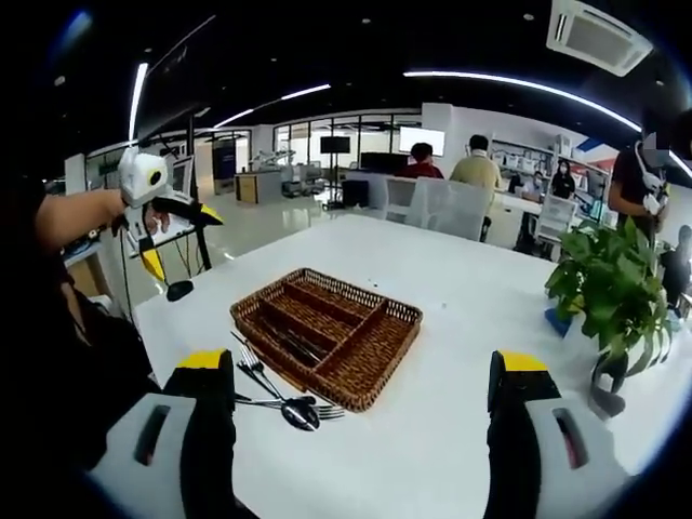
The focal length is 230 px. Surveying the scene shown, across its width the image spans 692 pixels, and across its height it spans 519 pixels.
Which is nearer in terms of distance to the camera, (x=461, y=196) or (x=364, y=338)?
(x=364, y=338)

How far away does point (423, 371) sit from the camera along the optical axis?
383 millimetres

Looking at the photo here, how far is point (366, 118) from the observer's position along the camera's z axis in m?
5.66

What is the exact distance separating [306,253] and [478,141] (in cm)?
218.0

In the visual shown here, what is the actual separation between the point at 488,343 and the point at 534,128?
538.1cm

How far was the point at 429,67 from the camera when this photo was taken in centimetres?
276.7

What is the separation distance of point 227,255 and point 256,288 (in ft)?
8.60

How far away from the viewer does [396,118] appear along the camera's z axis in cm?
547.4

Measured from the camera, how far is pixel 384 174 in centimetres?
457.0

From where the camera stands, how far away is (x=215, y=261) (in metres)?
2.63

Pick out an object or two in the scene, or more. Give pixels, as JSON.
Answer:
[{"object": "brown wicker tray", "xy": [378, 373]}, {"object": "potted green plant", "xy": [611, 276]}]

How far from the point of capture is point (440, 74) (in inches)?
108.72

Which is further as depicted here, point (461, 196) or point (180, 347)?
point (461, 196)

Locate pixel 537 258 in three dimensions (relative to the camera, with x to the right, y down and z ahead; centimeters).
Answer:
(86.8, 3.3, 85.6)

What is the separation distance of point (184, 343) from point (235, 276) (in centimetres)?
31.5

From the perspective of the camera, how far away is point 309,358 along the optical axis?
1.300 feet

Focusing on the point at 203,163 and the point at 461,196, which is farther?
the point at 203,163

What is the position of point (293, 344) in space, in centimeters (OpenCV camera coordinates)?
(-13.3, 18.8, 42.6)
